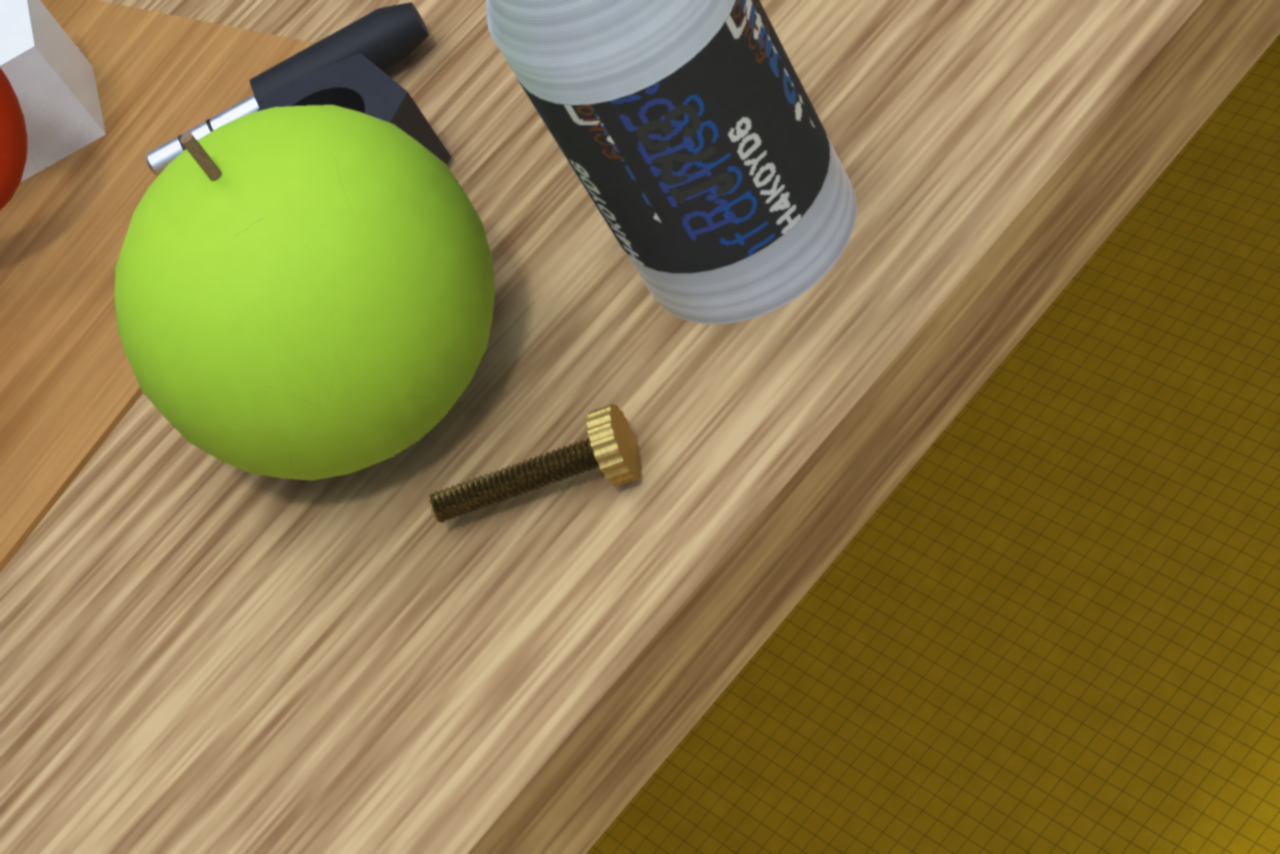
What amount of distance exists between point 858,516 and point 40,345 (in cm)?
20.0

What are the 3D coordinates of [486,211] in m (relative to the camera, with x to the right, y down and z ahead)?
(-0.032, -0.045, 0.503)

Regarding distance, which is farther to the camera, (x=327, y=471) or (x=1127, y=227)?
(x=1127, y=227)

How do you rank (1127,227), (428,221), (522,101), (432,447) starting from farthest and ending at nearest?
(1127,227) > (522,101) > (432,447) > (428,221)

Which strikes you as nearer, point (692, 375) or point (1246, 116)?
point (692, 375)

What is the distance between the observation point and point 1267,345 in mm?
1349

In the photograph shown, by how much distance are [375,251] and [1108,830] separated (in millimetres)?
859

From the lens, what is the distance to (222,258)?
1.391 ft

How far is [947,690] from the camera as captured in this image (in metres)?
1.295

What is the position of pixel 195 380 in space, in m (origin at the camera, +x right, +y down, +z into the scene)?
(-0.080, -0.008, 0.430)

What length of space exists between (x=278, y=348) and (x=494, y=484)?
0.047m

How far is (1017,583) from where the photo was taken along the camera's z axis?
131.9cm

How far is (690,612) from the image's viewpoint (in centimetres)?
42.0

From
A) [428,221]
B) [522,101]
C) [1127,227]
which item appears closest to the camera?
[428,221]

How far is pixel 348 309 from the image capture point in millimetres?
424

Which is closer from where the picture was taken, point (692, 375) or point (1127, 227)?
point (692, 375)

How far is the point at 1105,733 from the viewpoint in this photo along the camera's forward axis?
123.9cm

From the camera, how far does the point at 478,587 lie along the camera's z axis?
0.438 meters

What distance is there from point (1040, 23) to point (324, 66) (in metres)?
0.164

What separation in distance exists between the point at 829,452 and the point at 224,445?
0.363 ft

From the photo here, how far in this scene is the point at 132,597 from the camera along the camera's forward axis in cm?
47.4

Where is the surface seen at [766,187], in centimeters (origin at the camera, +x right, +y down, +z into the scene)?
(2.3, -4.3, 43.1)

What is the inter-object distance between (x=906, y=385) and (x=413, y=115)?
130 millimetres
